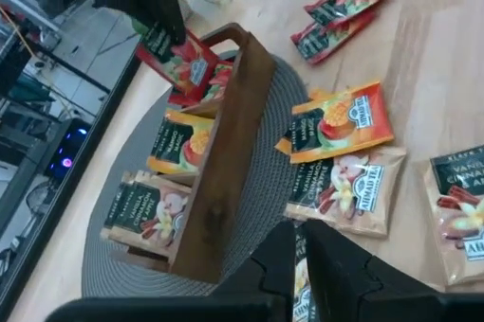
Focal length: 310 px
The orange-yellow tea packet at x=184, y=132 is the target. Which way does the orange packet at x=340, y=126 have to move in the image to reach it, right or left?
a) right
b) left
b
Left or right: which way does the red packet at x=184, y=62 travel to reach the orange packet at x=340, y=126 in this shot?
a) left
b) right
b
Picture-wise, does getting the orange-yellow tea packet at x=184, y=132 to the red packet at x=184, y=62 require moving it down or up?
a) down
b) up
b
